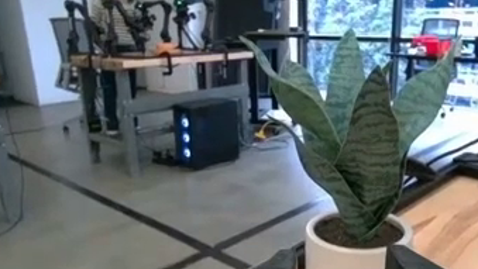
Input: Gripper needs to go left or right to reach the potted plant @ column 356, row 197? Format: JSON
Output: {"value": "right"}
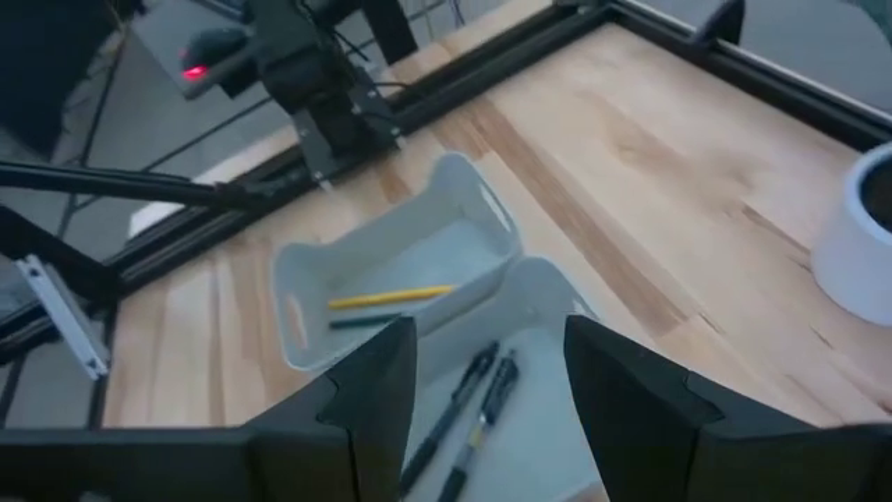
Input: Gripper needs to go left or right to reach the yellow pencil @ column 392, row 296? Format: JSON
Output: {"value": "left"}
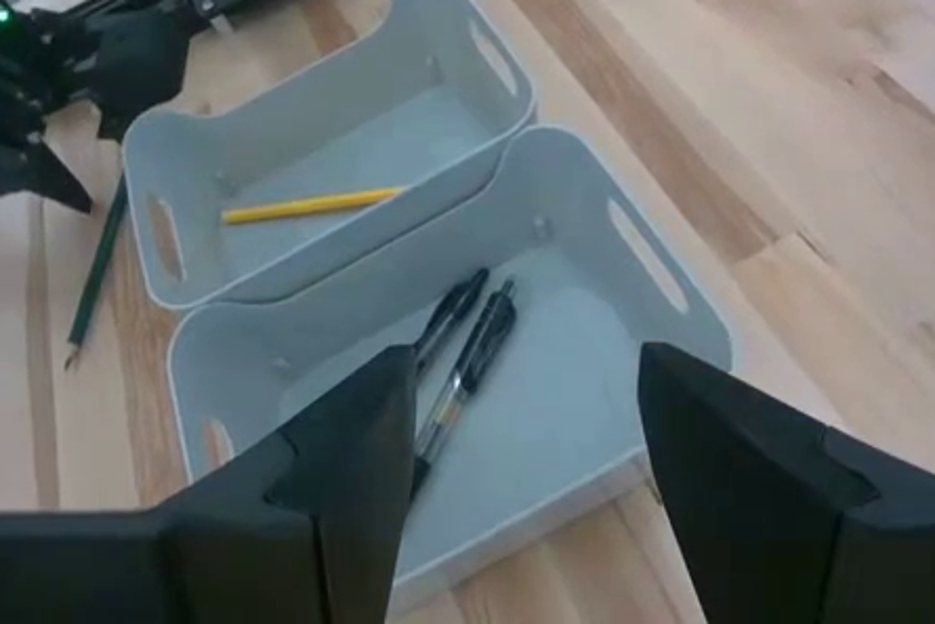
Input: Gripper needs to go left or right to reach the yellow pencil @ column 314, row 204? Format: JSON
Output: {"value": "left"}
